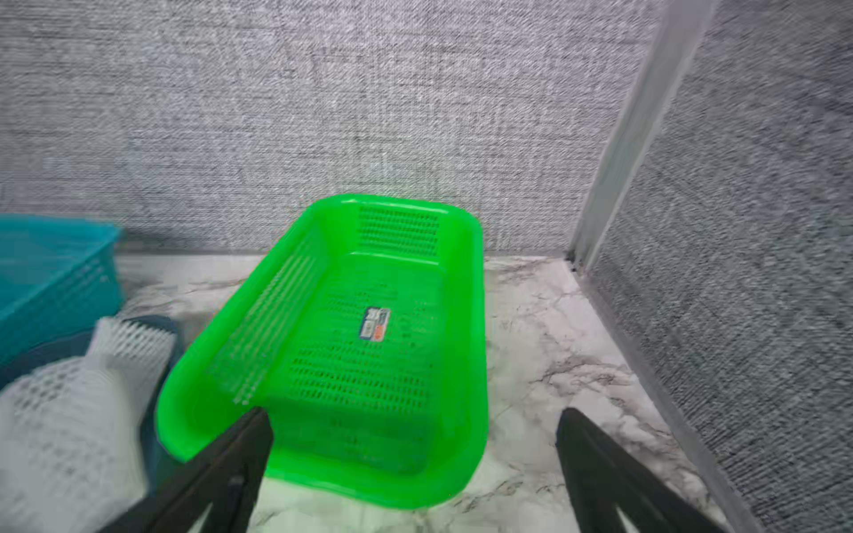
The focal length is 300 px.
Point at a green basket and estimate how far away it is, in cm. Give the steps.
Pixel: (465, 345)
Endpoints: (221, 310), (486, 372)
Size in pixels = √((486 − 221)² + (372 − 310)²) = 272 px
Actual size ≈ 26.3 cm
Depth = focal length × actual size ÷ size in pixels = 300 × 26.3 ÷ 272 = 29.0 cm
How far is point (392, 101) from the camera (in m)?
0.422
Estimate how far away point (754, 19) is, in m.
0.297
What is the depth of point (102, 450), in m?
0.222
